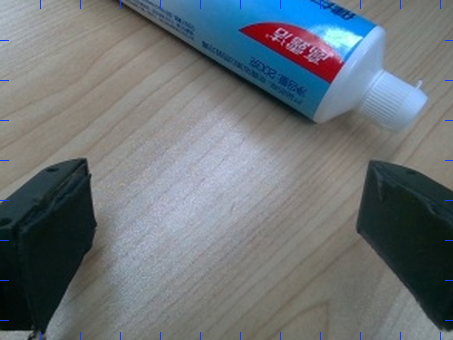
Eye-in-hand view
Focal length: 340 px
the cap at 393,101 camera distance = 112 millimeters
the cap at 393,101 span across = 17 millimeters
